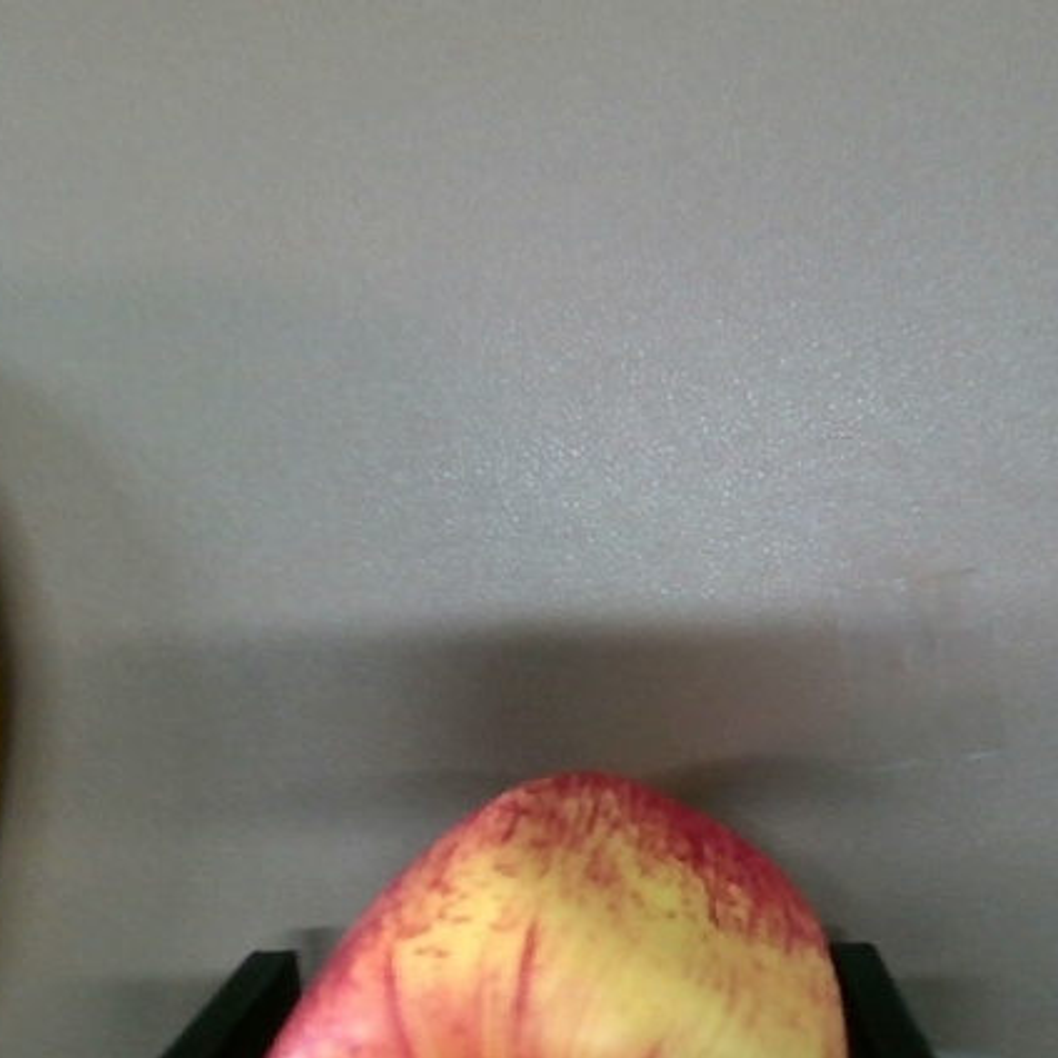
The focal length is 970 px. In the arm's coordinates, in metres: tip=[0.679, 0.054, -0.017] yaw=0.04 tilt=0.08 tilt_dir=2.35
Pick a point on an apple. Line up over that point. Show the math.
Apple: pixel (575, 1001)
Spot straight below the gripper: (568, 975)
Gap right in the picture ≈ 0.009 m
Gap up in the picture ≈ 0.025 m (measured parallel to the ground, though from here the point appears below the landing spot)
Picture right, in the arm's axes = (cos(yaw), sin(yaw)) = (cos(0.04), sin(0.04)) = (0.999, 0.040)
Picture up, in the arm's axes = (-sin(yaw), cos(yaw)) = (-0.040, 0.999)
Move = gap right × picture right + gap up × picture up = 0.009 × (0.999, 0.040) + 0.025 × (-0.040, 0.999) = (0.008, 0.025) m
Target = tip + move = (0.679, 0.054) + (0.008, 0.025) = (0.687, 0.079) m
Length of the move = √(0.008² + 0.025²) = 0.026 m
Lined up before the move (within 0.02 m)? 0.026 ≥ 0.02, so no
